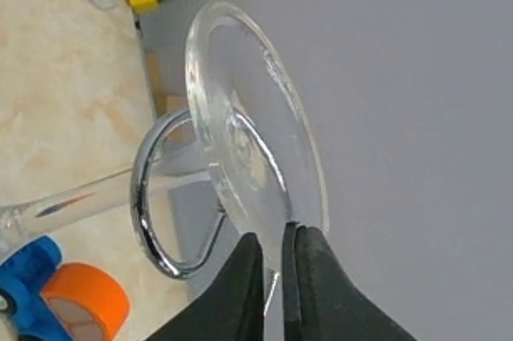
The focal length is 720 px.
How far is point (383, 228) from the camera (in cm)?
69.5
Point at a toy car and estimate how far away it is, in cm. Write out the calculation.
Pixel: (60, 303)
Opposite edges: (16, 333), (103, 271)
Size in pixels = √((103 − 16)² + (333 − 271)²) = 107 px
Real size ≈ 7.5 cm
Distance from the camera = focal length × real size / size in pixels = 720 × 7.5 / 107 = 50.5 cm
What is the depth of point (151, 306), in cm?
65.8
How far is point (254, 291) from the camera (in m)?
0.116
